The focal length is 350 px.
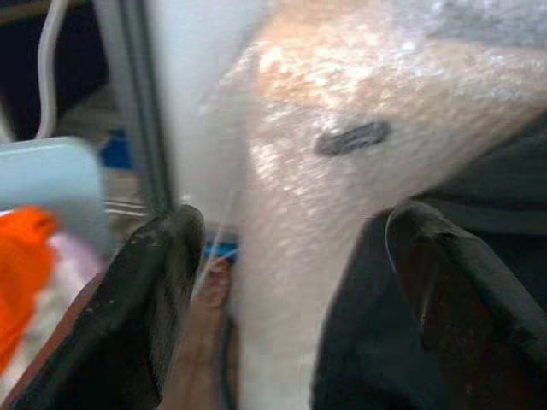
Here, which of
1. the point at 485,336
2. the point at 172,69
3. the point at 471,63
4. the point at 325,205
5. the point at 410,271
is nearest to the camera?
the point at 485,336

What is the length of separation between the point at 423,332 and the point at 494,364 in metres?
0.024

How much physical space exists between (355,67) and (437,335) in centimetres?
18.8

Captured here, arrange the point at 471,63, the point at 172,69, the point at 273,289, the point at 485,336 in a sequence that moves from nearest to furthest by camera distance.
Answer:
the point at 485,336 → the point at 471,63 → the point at 273,289 → the point at 172,69

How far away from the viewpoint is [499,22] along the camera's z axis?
0.689ft

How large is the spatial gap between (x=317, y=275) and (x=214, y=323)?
70.6cm

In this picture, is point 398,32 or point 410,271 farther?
point 398,32

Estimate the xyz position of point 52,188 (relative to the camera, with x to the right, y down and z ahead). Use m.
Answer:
(-0.272, -0.021, 0.421)

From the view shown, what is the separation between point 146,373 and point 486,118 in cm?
24.1

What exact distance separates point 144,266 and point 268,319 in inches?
13.19

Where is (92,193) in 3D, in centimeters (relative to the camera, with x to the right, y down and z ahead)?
(-23.6, -1.5, 44.5)

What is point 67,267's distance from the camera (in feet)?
1.100

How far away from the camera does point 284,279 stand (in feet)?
1.097

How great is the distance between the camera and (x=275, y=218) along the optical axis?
301mm

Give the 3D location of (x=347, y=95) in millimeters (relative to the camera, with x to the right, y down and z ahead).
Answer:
(49, -74, 232)

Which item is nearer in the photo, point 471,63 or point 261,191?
point 471,63

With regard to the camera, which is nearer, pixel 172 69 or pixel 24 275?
pixel 24 275

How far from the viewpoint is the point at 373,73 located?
222mm

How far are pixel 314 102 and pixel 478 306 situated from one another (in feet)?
0.653

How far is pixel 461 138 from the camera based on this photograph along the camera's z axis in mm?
230

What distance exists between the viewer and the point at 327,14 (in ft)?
0.724

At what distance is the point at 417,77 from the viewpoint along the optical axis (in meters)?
0.218

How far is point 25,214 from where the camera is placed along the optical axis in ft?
1.110
